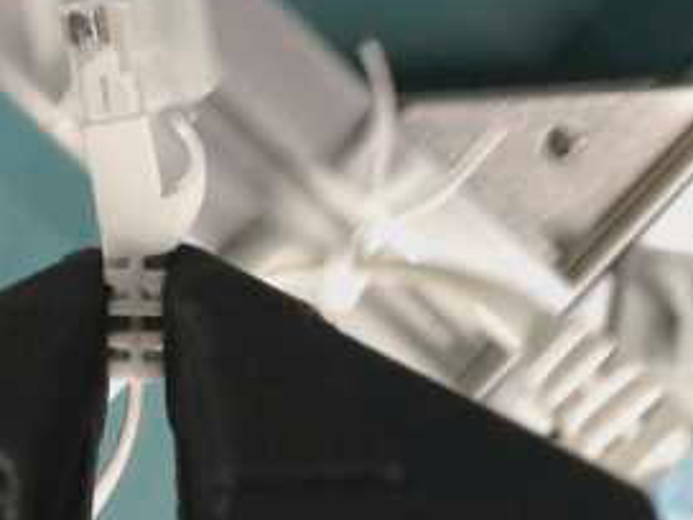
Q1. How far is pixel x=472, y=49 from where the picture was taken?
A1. Somewhere near 0.238m.

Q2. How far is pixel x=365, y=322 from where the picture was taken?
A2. Somewhere near 0.207m.

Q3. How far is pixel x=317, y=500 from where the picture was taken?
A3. Somewhere near 0.089m.

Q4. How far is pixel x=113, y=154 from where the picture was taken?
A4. Somewhere near 0.157m.

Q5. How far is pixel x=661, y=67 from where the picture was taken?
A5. Somewhere near 0.243m.

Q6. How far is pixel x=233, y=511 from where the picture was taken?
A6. Somewhere near 0.087m.

